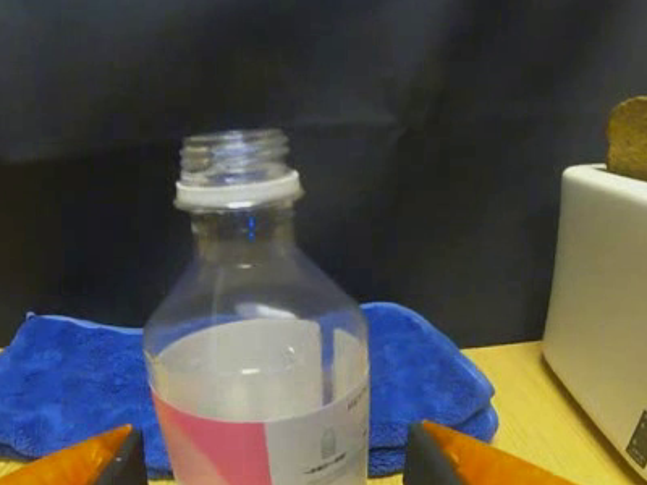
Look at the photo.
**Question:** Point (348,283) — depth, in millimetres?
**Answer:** About 390 millimetres

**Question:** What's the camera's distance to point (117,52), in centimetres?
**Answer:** About 31.7 centimetres

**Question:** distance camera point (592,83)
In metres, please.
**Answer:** About 0.365 metres

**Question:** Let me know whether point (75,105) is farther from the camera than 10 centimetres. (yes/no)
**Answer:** Yes

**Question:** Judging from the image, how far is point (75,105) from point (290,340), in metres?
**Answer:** About 0.307 metres

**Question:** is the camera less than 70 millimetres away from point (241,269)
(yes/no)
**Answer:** No

